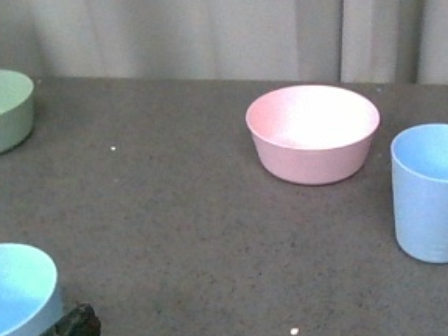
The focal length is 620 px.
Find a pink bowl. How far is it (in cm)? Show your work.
Location: (313, 129)
Edges: (252, 135), (372, 135)
Size in pixels = 372 - 252 = 120 px
Physical size: about 11.2 cm
Distance from the camera = focal length * physical size / size in pixels = 620 * 11.2 / 120 = 57.9 cm
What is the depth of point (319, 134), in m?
0.623
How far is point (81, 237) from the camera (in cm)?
49.9
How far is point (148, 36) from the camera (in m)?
0.753
